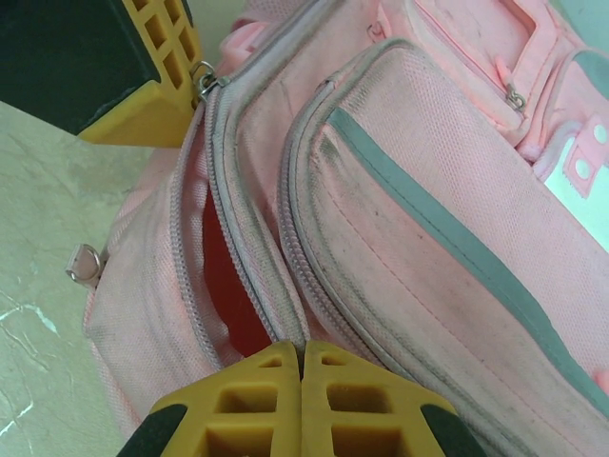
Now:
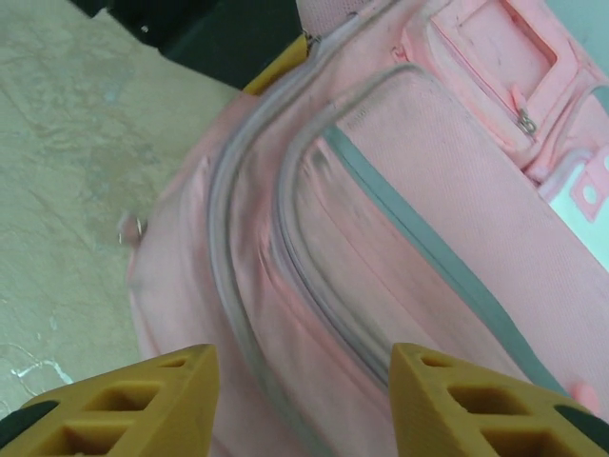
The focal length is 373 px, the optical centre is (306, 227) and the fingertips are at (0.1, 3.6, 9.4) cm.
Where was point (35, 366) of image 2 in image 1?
[16, 309]
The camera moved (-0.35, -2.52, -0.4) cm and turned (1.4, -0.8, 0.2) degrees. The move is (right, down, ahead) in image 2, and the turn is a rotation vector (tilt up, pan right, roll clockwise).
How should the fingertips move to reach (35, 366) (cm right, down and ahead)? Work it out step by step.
Match in image 1: (16, 309)
Lens distortion: small
Corrected for the turn = (16, 309) rotated by (-1.4, 0.8, -0.2) degrees = (23, 319)
Disparity in y = 319 - 366 = -47 px
Pixels from centre = 319 - 227 = 92 px
Depth = (focal length * move down - pixels from centre * move ahead) / disparity = (373 * (-2.52) - 92 * (-0.4)) / (-47) = (-939.96 - (-36.8)) / (-47) = -903.16 / (-47) = 19.2 cm
Right of the camera ~ -14.1 cm
Down from the camera ~ 7.2 cm
From the fingertips = (right, down, depth) - fingertips = (-14.1, 7.2, 19.2) - (0.1, 3.6, 9.4) = (-14.2, 3.6, 9.8) cm
Between the fingers? no
